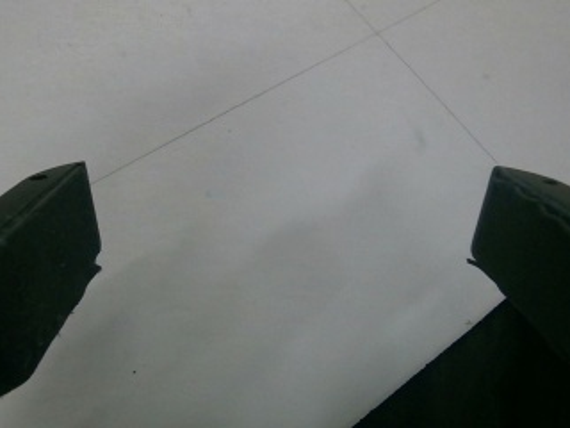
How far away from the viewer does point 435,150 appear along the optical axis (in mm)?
147

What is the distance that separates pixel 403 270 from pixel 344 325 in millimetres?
27

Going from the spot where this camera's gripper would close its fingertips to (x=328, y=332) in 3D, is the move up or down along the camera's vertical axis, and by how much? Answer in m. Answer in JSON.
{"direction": "down", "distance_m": 0.041}

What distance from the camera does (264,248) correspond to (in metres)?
0.125

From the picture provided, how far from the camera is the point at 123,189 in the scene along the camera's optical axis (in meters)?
0.126

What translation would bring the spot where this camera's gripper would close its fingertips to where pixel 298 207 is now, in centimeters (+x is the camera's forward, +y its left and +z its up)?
(2.4, -0.6, -0.2)

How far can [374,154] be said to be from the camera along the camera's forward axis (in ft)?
0.470

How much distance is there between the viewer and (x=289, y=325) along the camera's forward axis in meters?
0.118

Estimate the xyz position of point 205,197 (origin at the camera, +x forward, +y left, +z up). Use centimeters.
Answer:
(12.9, 2.7, 0.6)

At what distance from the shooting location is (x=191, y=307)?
0.116 meters

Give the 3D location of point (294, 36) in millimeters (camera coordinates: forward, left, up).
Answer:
(157, -4, 72)

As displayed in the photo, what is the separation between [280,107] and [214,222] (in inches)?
2.00

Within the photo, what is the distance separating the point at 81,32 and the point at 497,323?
18.3 cm

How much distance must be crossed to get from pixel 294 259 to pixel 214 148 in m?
0.048

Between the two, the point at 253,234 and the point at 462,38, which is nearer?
the point at 253,234

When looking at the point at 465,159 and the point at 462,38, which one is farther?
the point at 462,38

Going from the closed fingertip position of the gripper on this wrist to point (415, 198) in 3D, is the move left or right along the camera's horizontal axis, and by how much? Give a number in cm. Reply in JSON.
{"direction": "right", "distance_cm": 4.8}

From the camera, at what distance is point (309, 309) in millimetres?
121

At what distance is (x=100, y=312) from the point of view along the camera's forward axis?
112 mm

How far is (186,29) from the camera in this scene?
152 mm

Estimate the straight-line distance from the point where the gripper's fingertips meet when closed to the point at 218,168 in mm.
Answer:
35

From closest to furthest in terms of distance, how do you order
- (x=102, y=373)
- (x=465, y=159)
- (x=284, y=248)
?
(x=102, y=373) < (x=284, y=248) < (x=465, y=159)

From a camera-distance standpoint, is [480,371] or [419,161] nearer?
[480,371]

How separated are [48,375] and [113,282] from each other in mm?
30

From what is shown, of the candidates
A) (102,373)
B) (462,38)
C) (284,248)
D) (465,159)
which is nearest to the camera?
(102,373)

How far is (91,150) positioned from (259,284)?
2.91 inches

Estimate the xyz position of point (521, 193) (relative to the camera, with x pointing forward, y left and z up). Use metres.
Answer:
(0.071, -0.042, 0.004)
